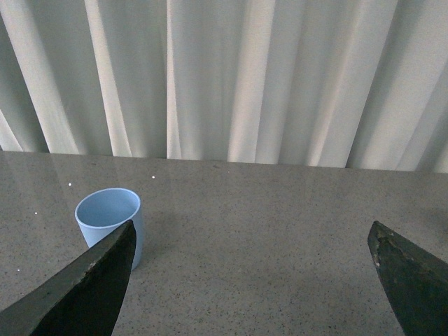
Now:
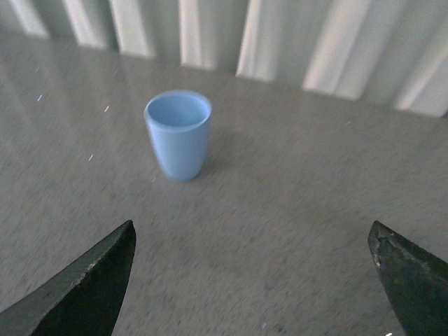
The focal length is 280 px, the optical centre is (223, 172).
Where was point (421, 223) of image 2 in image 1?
[349, 265]
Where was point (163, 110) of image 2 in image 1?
[93, 209]
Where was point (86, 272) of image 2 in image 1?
on the gripper
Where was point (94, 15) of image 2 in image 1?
[19, 123]
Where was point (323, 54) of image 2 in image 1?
[238, 131]
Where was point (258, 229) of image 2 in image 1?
[205, 307]
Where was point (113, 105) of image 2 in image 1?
[43, 208]
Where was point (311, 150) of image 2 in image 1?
[244, 217]
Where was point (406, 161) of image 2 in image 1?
[326, 210]
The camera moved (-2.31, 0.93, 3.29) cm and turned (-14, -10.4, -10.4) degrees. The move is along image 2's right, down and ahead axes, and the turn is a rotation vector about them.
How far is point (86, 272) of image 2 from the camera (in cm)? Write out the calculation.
Match in image 1: it moves with the camera, so can't triangulate
Depth ≈ 7.1 cm
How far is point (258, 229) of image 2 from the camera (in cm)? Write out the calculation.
Match in image 1: (205, 307)
Lens distortion: small
Corrected for the turn = (205, 307) rotated by (14, 10.4, 10.4) degrees = (239, 230)
Disparity in x = 239 − 258 = -19 px
Pixels from centre = 239 − 223 = 16 px
Depth = (focal length × move right − pixels from centre × move ahead) ÷ disparity = (280 × (-2.31) − 16 × 3.29) ÷ (-19) = (-646.8 − 52.64) ÷ (-19) = -699.44 ÷ (-19) = 36.8 cm
